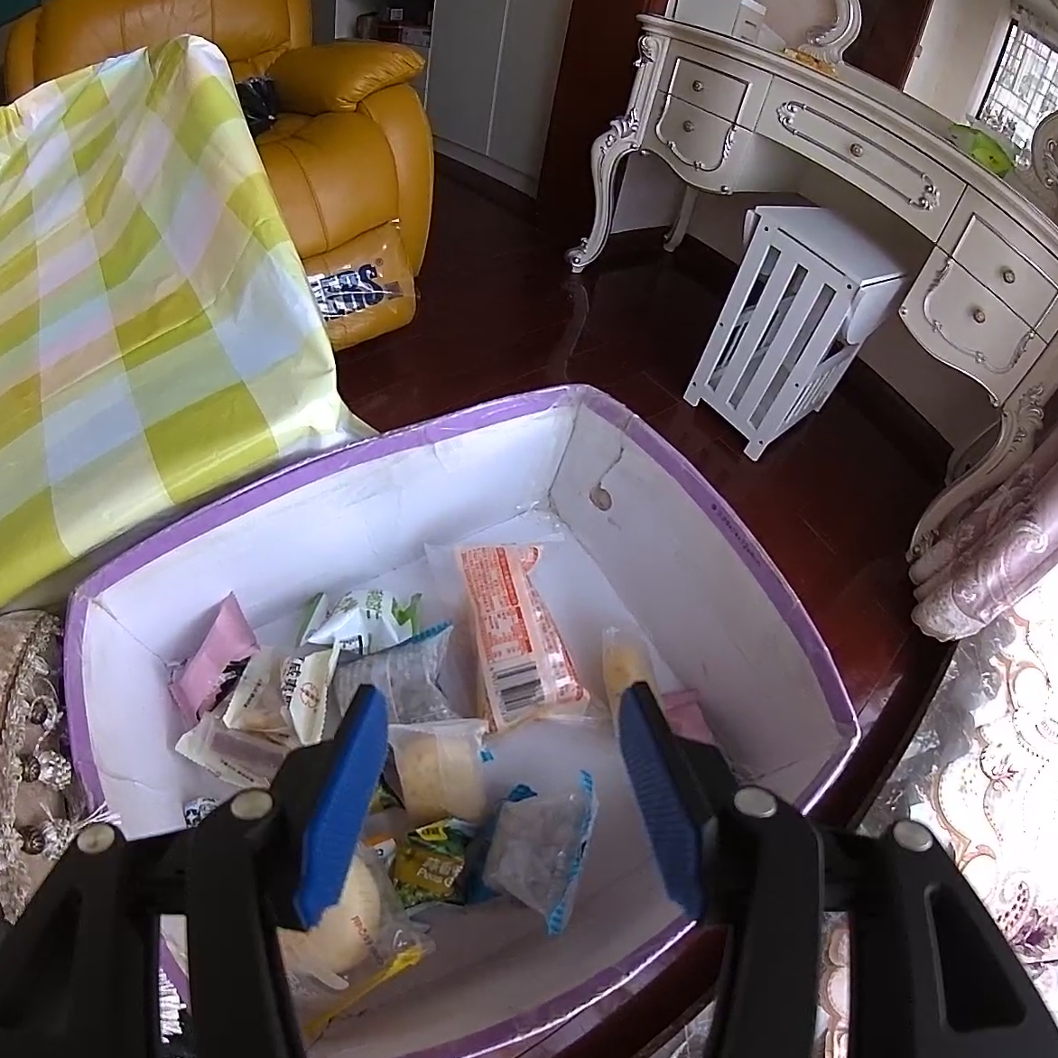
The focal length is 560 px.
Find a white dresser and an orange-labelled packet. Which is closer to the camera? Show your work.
White dresser: pixel (867, 172), depth: about 68.7 cm
Orange-labelled packet: pixel (516, 634), depth: about 28.4 cm
Comparison: 28.4 < 68.7
Closer: orange-labelled packet
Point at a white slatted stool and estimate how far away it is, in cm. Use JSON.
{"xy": [788, 318], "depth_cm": 85.5}
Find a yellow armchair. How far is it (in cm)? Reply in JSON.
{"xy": [346, 136], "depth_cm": 78.5}
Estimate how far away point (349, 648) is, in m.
0.292
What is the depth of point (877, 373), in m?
1.274
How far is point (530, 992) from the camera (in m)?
0.171
